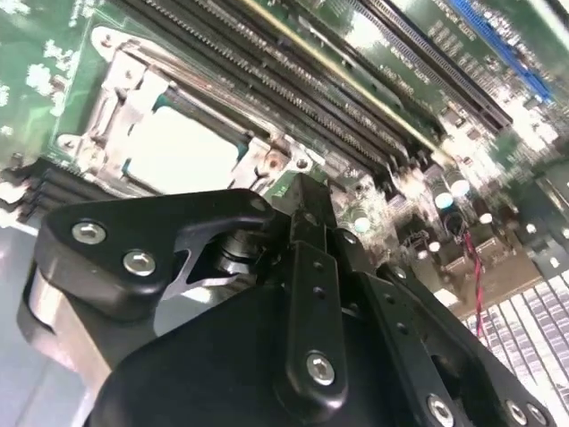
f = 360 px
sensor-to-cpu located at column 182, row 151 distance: 6.2 inches
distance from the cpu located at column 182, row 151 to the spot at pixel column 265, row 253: 2.8 inches
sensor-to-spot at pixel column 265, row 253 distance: 4.6 inches
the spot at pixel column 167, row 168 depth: 6.5 inches
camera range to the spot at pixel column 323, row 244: 4.6 inches
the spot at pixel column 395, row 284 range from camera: 4.5 inches
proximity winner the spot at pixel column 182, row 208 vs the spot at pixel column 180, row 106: the spot at pixel column 182, row 208
